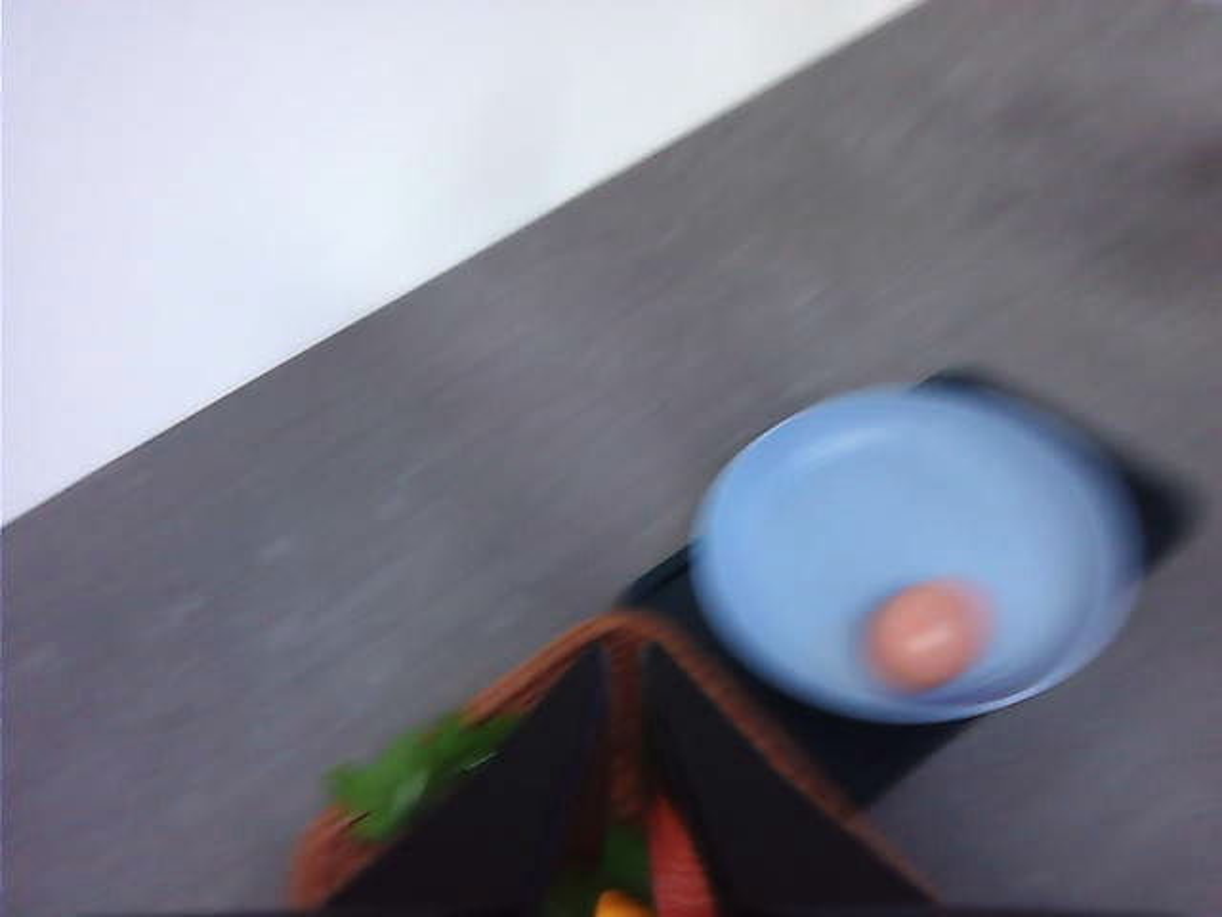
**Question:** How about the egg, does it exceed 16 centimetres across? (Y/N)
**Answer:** N.

